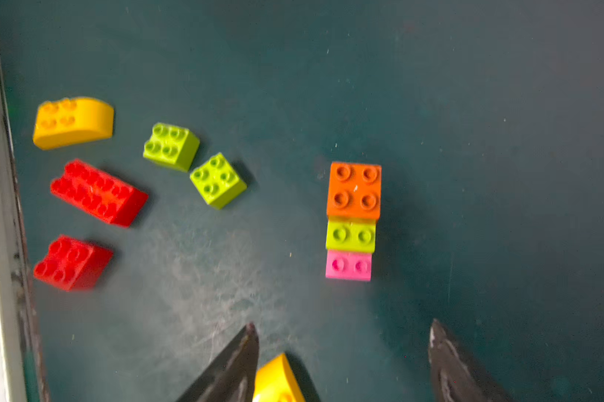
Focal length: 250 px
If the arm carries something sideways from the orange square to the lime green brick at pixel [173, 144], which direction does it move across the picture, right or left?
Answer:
left
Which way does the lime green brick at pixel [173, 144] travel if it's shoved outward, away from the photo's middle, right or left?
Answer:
left
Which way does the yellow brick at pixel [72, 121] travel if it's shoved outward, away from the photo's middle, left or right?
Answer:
left
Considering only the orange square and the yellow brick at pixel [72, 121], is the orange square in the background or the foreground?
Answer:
the foreground
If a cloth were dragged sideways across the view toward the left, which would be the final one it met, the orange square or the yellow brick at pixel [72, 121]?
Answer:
the yellow brick
